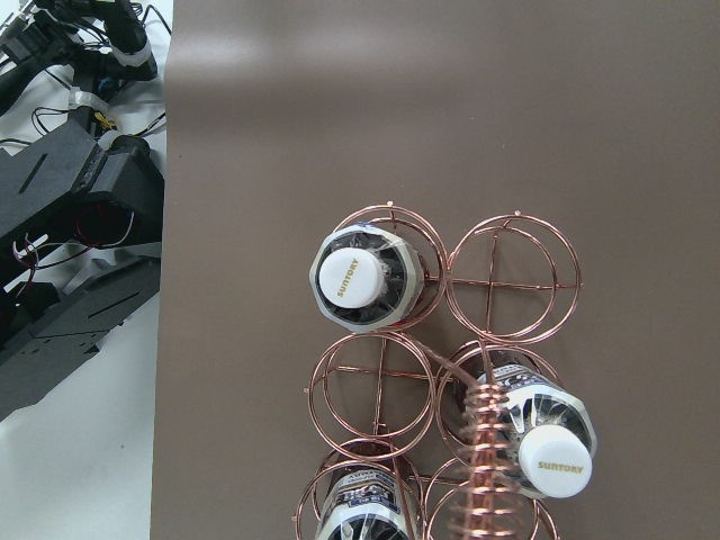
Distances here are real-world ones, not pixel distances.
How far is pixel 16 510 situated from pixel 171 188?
16.72 inches

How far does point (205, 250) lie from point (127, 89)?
0.845ft

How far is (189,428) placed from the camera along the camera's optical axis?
1.572 feet

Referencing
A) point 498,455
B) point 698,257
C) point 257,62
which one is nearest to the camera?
point 498,455

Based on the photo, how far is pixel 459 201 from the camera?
0.467 m

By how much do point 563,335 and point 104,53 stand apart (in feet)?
1.798

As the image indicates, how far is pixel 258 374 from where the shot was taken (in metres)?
0.476

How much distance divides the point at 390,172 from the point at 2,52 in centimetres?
45.8

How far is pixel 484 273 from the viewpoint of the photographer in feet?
1.515

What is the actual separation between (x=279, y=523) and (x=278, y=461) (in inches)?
2.14

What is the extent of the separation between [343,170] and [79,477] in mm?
455

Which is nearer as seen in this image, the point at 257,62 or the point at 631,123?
the point at 631,123

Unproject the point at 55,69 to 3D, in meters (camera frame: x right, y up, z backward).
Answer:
(-0.354, 0.237, -0.605)

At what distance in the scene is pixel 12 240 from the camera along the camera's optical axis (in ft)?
1.455

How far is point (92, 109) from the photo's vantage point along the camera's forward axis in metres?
0.576

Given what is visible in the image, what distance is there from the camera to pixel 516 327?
1.498 feet

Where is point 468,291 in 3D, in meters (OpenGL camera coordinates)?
(0.095, -0.017, -0.462)

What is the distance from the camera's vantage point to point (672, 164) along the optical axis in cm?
45.1

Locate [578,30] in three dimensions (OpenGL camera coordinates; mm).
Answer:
(194, 216, -465)

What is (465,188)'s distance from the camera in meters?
0.467

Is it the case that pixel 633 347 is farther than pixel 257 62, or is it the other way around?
pixel 257 62

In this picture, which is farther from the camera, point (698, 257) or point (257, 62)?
point (257, 62)

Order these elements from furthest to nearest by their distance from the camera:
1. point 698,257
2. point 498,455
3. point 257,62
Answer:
point 257,62 > point 698,257 > point 498,455
